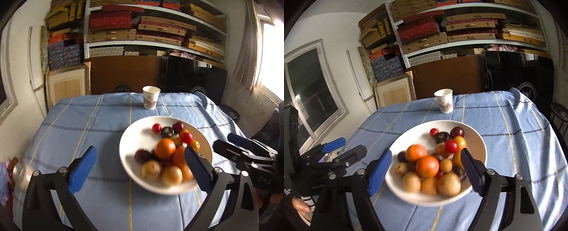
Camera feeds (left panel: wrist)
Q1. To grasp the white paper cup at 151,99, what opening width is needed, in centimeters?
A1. Around 6.3 cm

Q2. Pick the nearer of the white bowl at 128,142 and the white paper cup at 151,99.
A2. The white bowl

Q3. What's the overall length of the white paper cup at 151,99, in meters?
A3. Around 0.105 m

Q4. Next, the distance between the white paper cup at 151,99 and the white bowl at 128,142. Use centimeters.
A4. Around 22.1 cm

